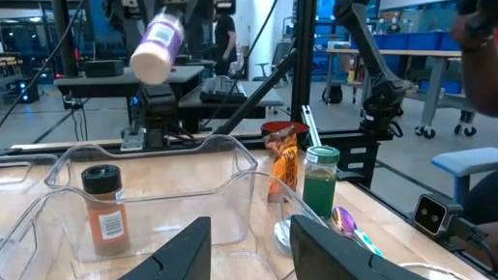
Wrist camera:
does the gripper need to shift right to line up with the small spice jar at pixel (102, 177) no
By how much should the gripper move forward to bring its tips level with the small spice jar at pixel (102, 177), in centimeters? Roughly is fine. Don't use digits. twenty-four centimetres
